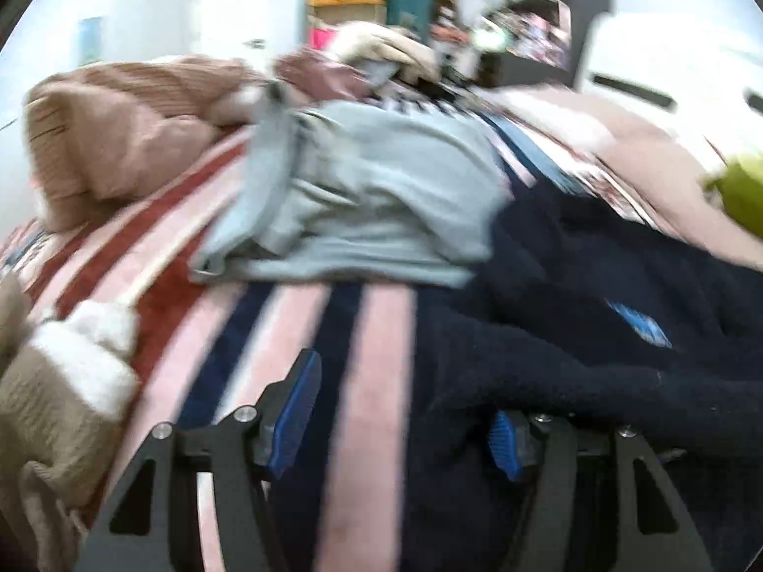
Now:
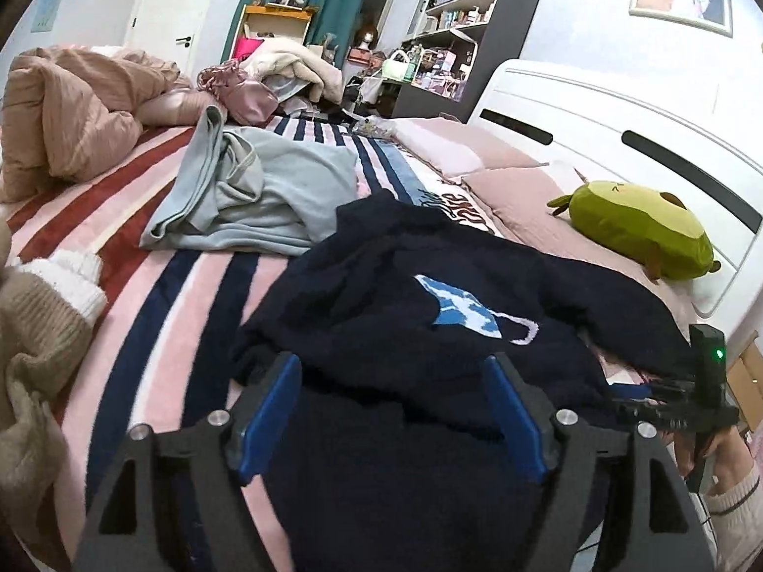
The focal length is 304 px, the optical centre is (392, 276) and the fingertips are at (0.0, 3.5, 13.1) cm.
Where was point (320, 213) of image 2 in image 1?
[456, 216]
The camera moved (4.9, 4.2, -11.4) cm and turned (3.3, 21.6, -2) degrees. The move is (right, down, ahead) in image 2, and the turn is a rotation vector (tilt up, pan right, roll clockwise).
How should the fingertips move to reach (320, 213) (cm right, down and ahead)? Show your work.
Same point in image 1: (456, 216)
Lens distortion: too large to triangulate
Depth ≈ 35.7 cm
Right of the camera ≈ -8.8 cm
Down from the camera ≈ -7.7 cm
Offset = (right, down, depth) - fingertips = (-8.8, -7.7, 35.7) - (0.0, 3.5, 13.1) = (-8.8, -11.2, 22.6) cm
Between the fingers? no
